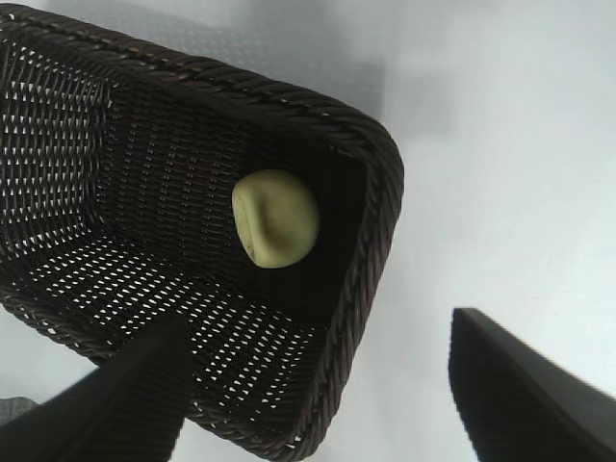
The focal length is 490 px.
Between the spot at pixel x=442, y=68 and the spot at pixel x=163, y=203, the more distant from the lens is the spot at pixel x=163, y=203.
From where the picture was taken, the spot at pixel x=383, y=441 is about 33.2 centimetres away.
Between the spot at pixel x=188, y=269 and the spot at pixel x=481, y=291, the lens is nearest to the spot at pixel x=481, y=291.
